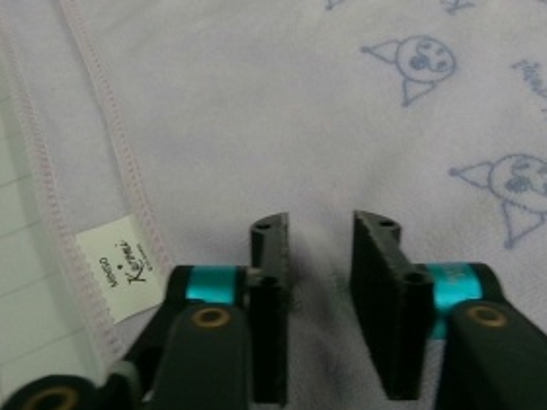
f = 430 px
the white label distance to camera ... 12.3 cm
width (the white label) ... 1.5 cm
